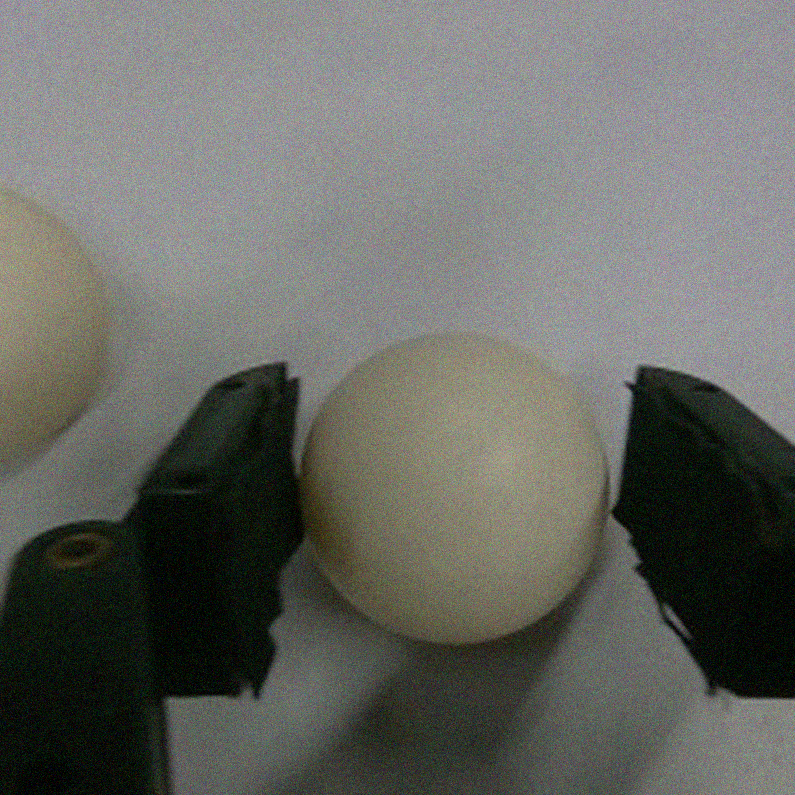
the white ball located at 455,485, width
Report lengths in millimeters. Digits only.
36
